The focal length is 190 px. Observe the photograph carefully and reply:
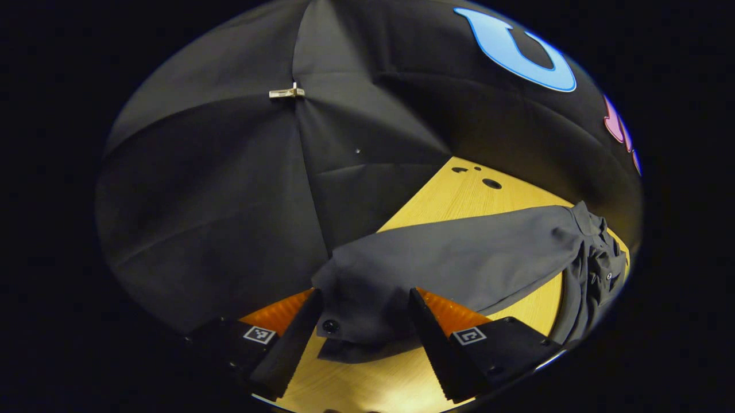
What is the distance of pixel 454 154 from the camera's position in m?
0.54

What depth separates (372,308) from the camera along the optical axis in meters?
0.14

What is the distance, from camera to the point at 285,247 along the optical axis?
0.53 metres

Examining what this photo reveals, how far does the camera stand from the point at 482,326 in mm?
65

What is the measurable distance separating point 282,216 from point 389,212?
356mm

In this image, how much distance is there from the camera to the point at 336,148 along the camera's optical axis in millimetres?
503

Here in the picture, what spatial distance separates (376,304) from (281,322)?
0.09 metres

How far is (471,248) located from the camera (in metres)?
0.20

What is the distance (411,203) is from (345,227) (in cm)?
35.0

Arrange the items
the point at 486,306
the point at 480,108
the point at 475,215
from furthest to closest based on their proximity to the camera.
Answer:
the point at 480,108
the point at 475,215
the point at 486,306

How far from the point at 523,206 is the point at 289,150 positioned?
610 mm

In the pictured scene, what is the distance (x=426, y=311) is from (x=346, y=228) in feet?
1.77

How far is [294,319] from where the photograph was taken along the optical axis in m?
0.09

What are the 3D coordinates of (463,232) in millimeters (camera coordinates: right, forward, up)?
(132, 227, -34)

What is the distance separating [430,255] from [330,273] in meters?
0.11

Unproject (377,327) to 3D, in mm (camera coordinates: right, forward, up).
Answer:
(9, 128, -113)

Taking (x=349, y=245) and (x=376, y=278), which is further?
(x=349, y=245)

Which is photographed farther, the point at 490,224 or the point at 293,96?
the point at 293,96

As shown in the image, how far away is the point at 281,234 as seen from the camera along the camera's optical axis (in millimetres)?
515

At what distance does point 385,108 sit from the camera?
1.523 ft

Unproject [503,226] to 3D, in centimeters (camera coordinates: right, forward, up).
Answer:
(22.1, 23.9, -3.0)

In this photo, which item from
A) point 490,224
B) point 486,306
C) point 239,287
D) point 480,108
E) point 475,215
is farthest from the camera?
point 239,287
